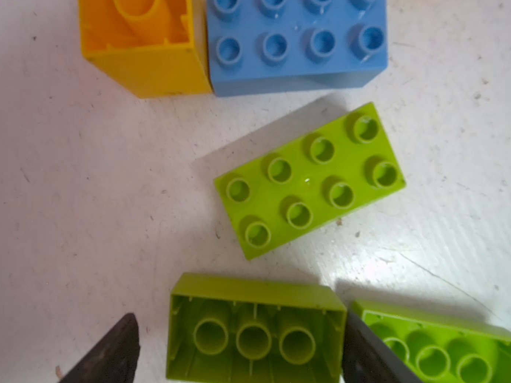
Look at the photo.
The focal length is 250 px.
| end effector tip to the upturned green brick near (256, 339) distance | 0.9 cm |
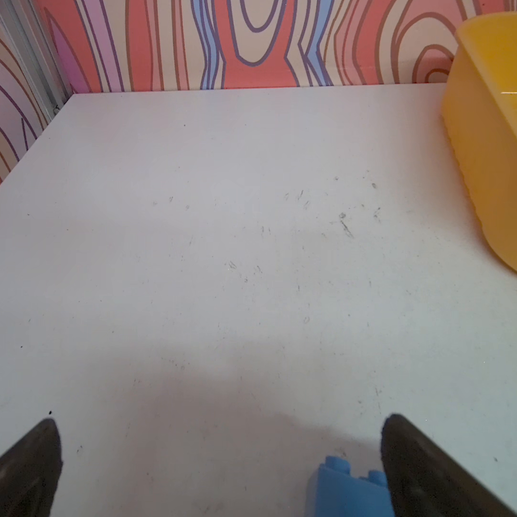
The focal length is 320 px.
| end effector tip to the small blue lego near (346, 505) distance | 5.9 cm |
